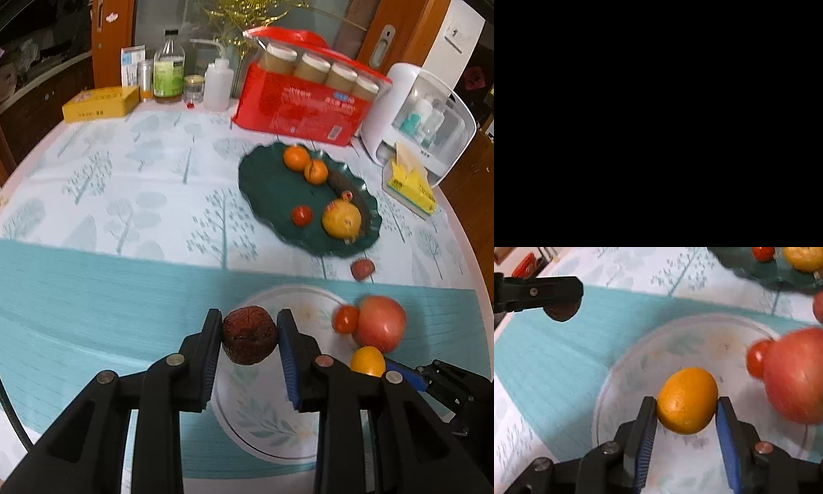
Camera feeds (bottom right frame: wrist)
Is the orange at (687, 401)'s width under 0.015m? no
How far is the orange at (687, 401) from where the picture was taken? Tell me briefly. The depth is 0.103m.
